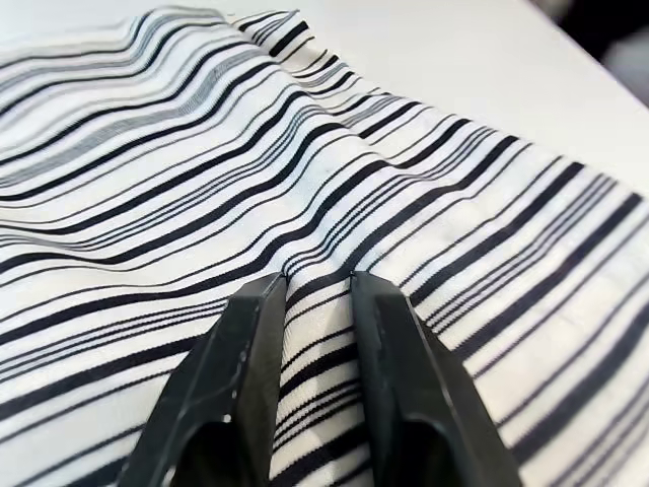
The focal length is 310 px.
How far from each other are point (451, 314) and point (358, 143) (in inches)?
2.76

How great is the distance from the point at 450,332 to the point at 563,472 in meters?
0.037

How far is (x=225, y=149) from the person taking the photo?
0.132 m

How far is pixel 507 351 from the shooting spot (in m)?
0.082

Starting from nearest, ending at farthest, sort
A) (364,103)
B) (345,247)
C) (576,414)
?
(576,414) < (345,247) < (364,103)

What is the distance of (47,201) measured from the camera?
0.400ft

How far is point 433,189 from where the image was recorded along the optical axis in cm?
11.0

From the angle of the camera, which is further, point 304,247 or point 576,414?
point 304,247

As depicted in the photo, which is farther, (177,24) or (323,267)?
(177,24)

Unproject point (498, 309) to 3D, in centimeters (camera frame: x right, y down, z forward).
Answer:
(4.9, 1.4, 8.7)

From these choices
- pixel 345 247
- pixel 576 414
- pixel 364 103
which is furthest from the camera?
pixel 364 103

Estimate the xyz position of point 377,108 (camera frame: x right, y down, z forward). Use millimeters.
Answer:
(25, -71, 143)

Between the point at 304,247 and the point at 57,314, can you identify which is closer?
the point at 57,314

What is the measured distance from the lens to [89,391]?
0.074 m

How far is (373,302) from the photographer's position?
74mm

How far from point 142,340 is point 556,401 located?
0.356 ft

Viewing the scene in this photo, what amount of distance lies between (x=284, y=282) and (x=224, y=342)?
3.6 centimetres

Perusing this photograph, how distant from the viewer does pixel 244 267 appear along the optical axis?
0.112 meters

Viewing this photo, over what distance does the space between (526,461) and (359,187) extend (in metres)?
0.087

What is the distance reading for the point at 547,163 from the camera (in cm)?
11.3

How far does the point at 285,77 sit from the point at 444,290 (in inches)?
4.55

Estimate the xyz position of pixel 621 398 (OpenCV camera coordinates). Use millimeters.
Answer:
(73, 34, 75)

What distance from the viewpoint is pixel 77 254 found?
108 millimetres
